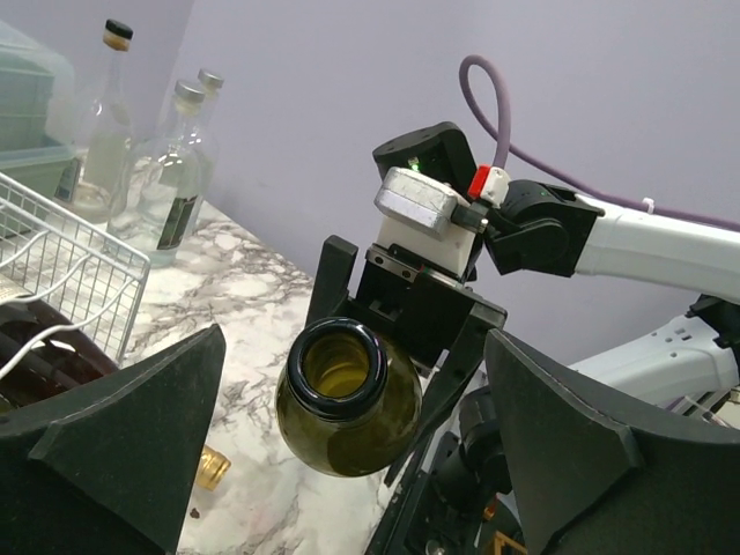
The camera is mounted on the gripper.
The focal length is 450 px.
Check the distance from my fingertips to the green bottle.
0.9 inches
